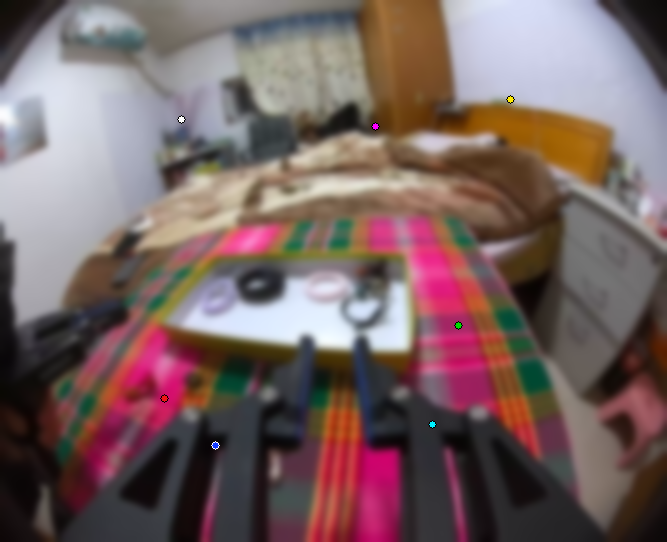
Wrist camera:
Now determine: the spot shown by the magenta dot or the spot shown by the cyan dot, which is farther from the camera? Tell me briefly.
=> The spot shown by the magenta dot.
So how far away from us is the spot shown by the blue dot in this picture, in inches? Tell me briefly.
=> The depth is 2.5 in.
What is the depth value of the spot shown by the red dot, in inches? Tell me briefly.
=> 7.9 in from the camera.
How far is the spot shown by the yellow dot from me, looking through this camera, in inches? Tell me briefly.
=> 37.7 in or so.
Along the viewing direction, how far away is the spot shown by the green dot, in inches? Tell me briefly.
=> 9.6 in or so.
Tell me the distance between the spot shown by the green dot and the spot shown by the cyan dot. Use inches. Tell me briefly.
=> Around 8.3 in, point to point.
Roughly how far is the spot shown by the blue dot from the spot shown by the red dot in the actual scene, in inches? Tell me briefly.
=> Approximately 8.1 in.
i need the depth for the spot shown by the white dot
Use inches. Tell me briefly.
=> I'd estimate 81.1 in.
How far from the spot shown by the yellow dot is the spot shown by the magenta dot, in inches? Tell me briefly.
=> About 58.9 in.
